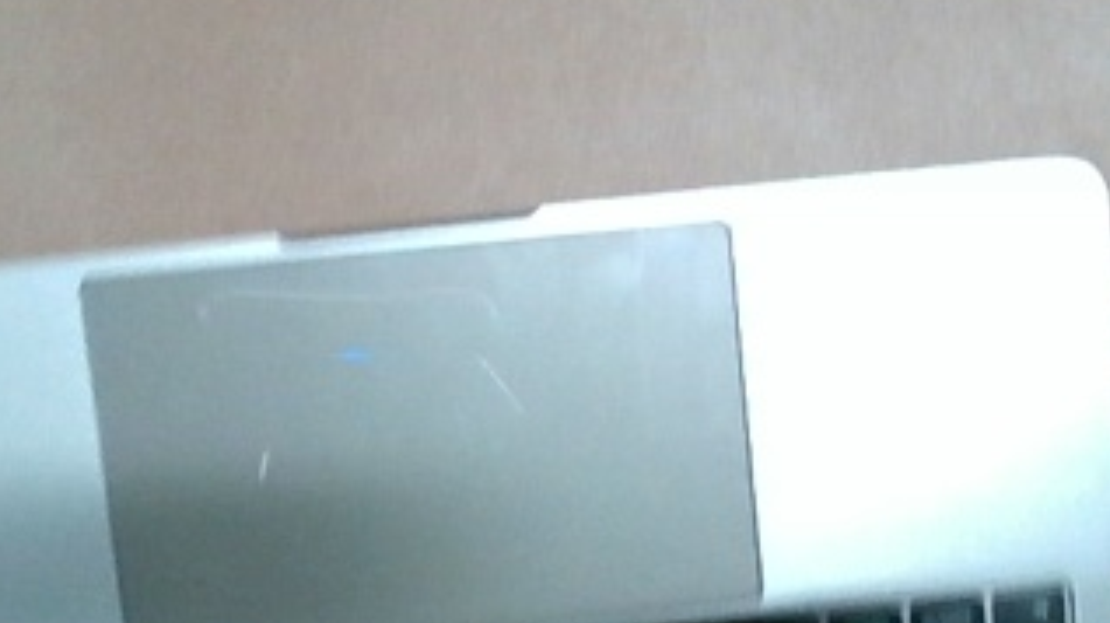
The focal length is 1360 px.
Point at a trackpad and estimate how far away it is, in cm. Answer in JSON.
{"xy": [428, 449], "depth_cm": 28.5}
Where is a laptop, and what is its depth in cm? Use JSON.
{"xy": [250, 502], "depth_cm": 28.2}
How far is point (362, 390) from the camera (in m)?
0.283
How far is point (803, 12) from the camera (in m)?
0.290
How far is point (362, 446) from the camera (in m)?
0.284
